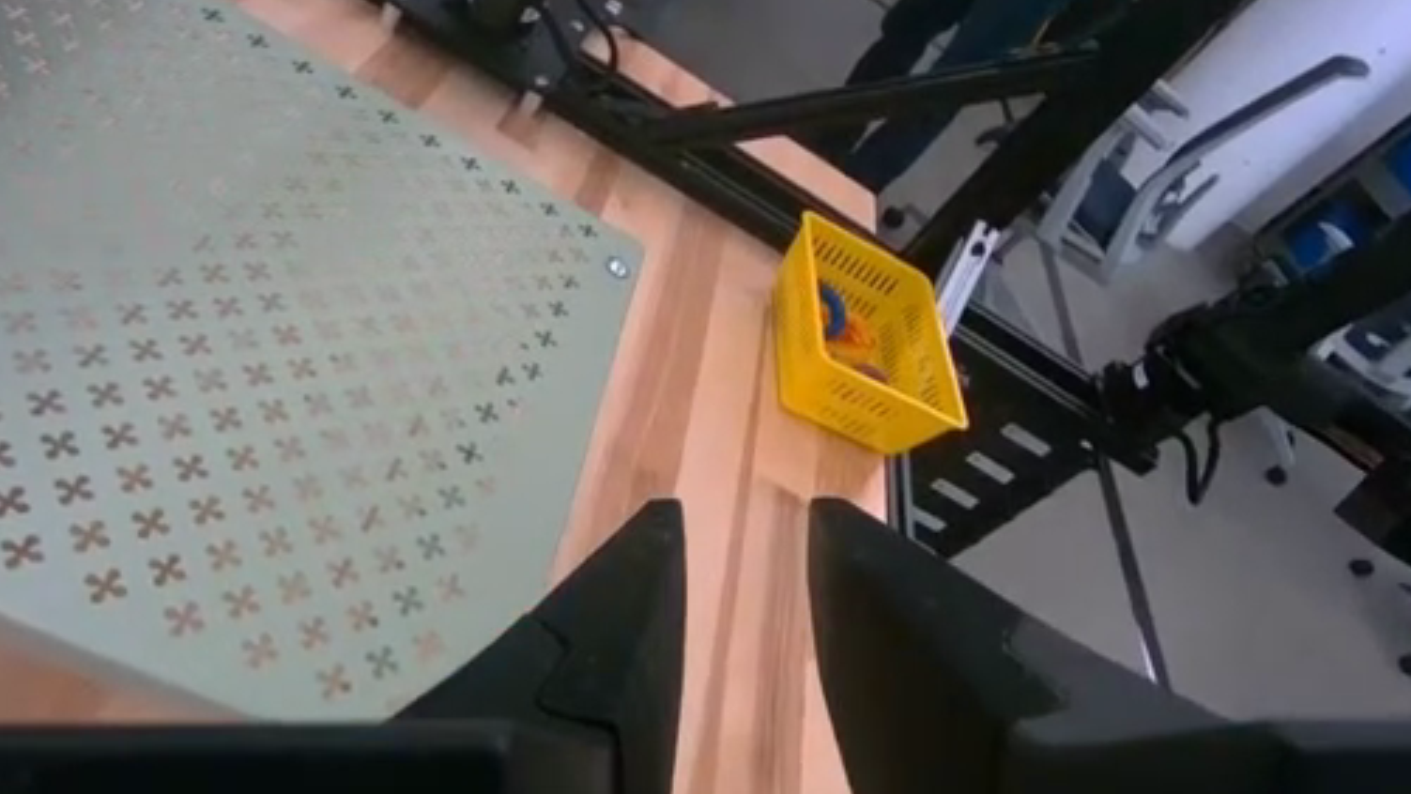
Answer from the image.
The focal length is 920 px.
The basket near [894, 412] measures 0.129 m across.
The photo places the basket near [894, 412] at a depth of 0.558 m.
